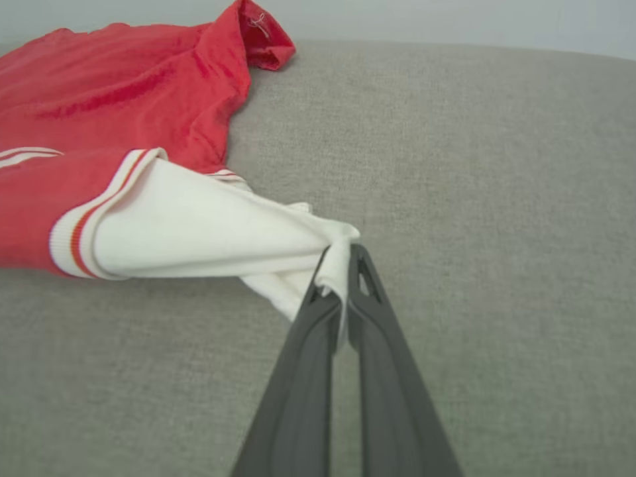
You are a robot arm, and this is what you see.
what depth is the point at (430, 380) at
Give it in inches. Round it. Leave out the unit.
6

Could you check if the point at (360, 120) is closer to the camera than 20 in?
Yep

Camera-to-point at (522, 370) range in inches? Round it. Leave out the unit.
5

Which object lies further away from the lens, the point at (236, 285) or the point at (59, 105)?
point at (59, 105)

